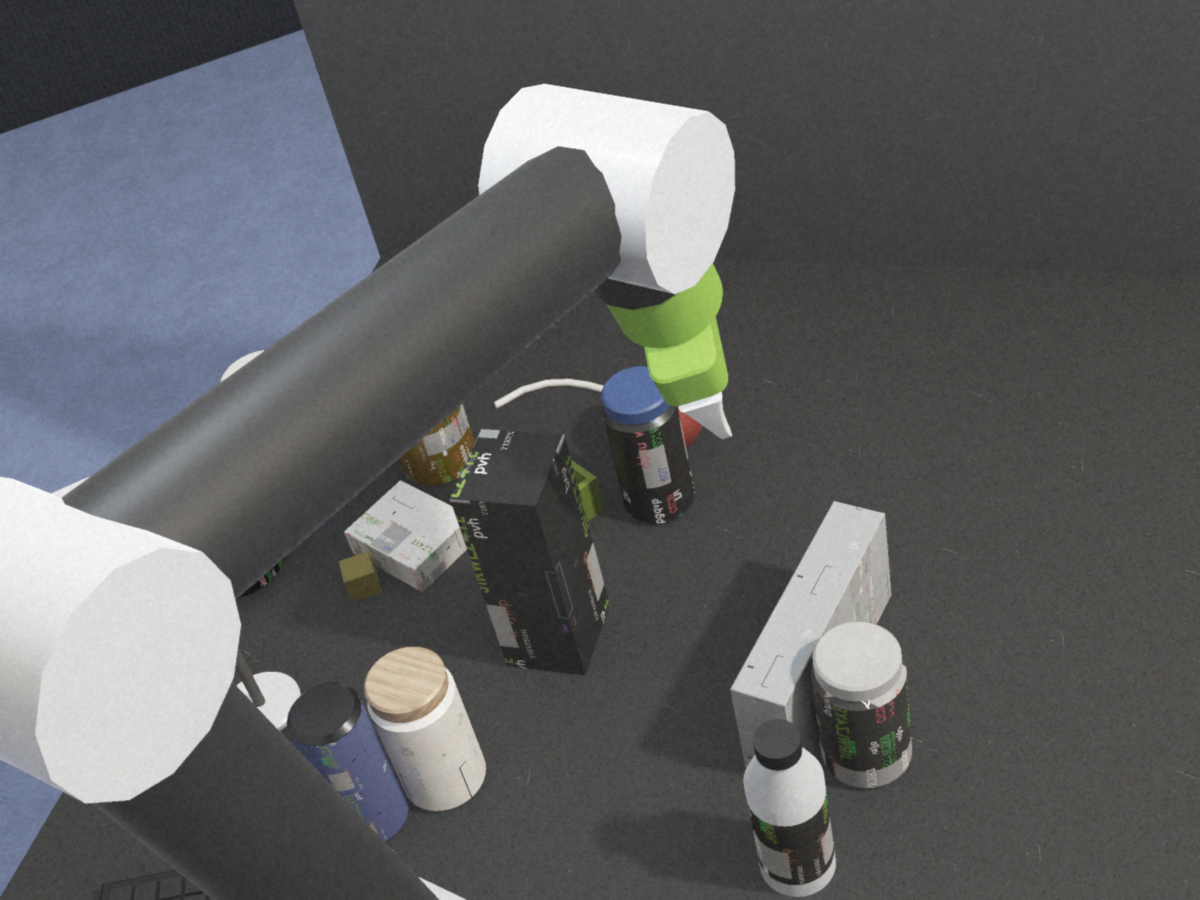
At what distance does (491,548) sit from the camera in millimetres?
1163

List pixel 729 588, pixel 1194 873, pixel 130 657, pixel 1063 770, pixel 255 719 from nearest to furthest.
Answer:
pixel 130 657 < pixel 255 719 < pixel 1194 873 < pixel 1063 770 < pixel 729 588

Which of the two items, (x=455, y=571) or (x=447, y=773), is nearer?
(x=447, y=773)

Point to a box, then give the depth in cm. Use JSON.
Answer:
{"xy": [806, 613], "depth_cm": 113.0}

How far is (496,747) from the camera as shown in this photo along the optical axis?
121.2 cm

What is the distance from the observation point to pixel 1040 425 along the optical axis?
4.441 feet

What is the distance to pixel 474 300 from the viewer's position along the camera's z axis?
31.24 inches

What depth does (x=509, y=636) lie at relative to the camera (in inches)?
48.67

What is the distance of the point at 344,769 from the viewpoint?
109.9 centimetres

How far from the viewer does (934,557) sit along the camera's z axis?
4.167 ft

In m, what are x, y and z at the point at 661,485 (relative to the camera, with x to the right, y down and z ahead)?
(0.051, 0.029, 1.312)

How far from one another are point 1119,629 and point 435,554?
21.54 inches

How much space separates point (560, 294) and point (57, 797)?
1.477 m

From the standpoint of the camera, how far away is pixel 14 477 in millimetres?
2530

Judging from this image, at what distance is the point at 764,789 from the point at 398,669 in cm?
27.7

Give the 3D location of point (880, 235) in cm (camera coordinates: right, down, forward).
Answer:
(26.8, -20.5, 152.1)

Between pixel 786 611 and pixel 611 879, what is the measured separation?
0.224 m

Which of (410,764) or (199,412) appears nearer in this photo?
(199,412)
